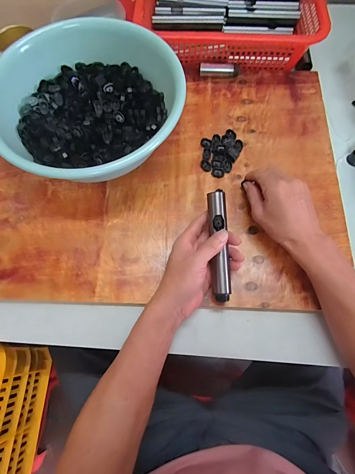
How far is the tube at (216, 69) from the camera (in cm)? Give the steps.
Edges: (199, 69), (238, 70)
Physical size ~ 7.4 cm
Apparent size = sqrt((238 - 199)**2 + (70 - 69)**2) = 39 px
Focal length ~ 280 px
Depth = focal length * physical size / apparent size = 280 * 7.4 / 39 = 53.1 cm
